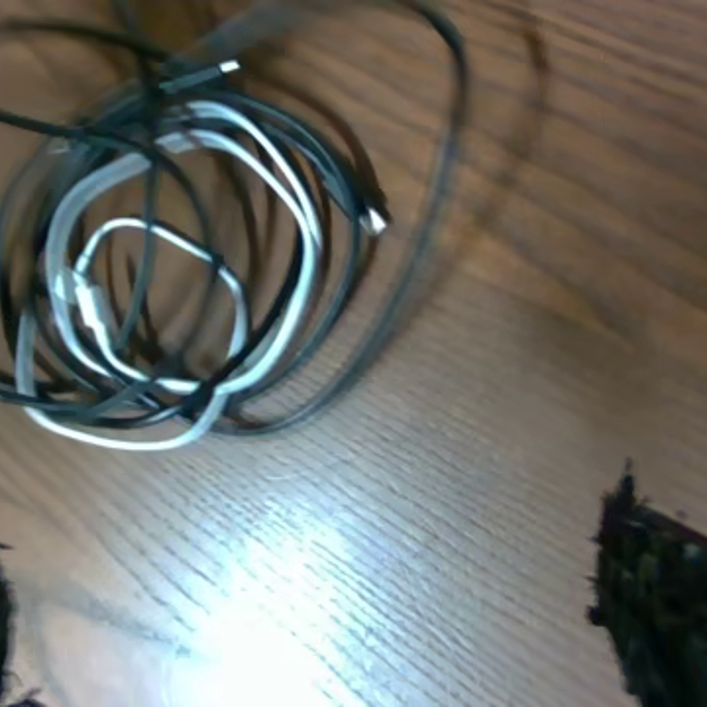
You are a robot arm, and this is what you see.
Is the coil at (177,277) leftward or rightward of the gripper?
Answer:
Pretty sure it's left.
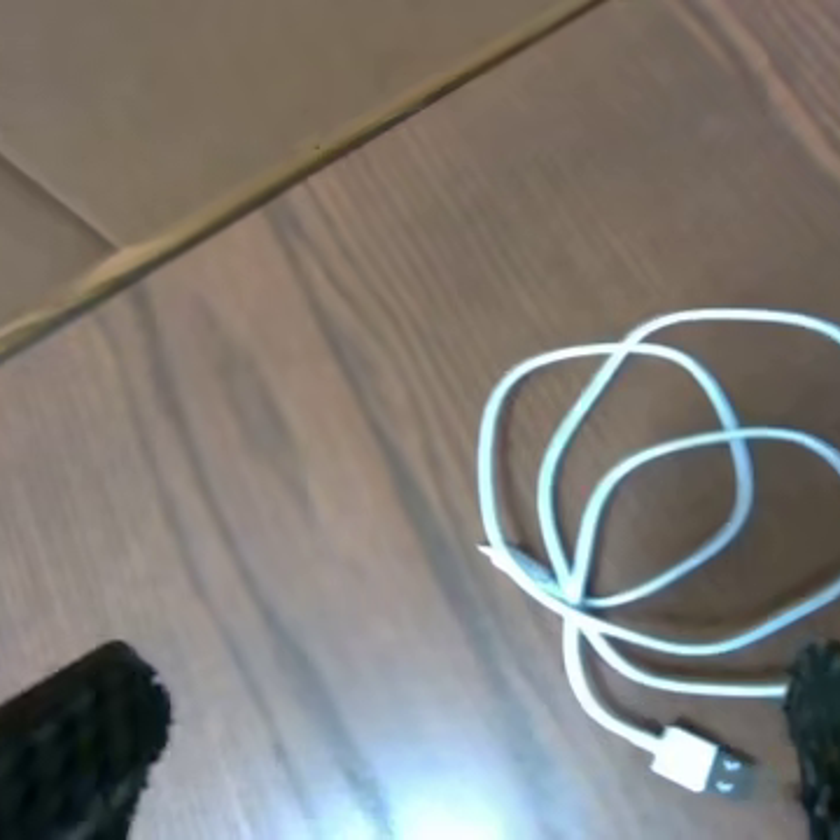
Is the coil at (738,505) leftward or rightward of the gripper?
Answer:
Pretty sure it's right.
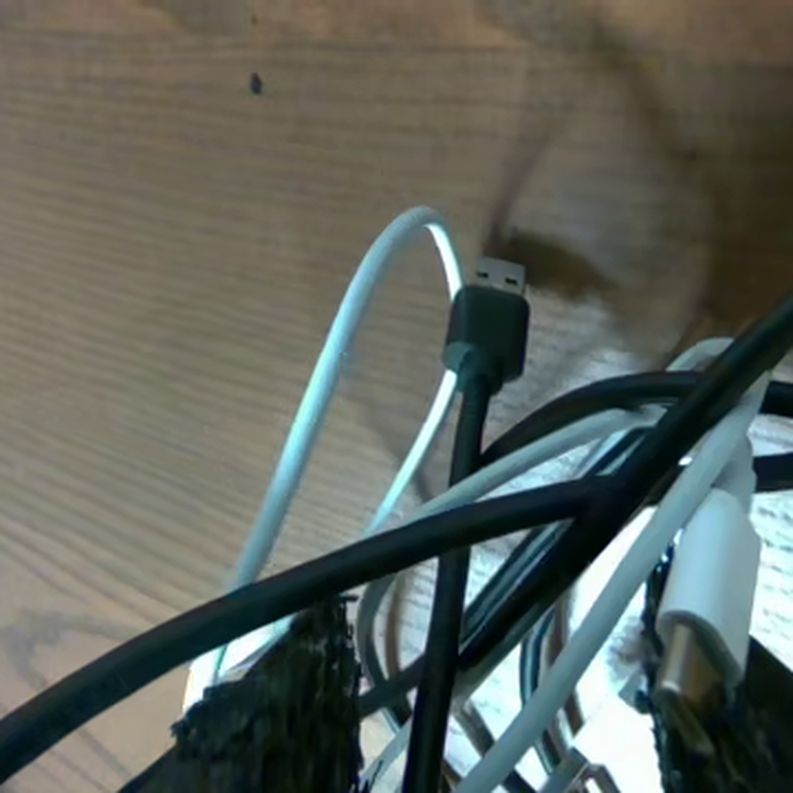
Is the white plug at (717,560) leftward or rightward of the gripper?
Answer:
Pretty sure it's right.
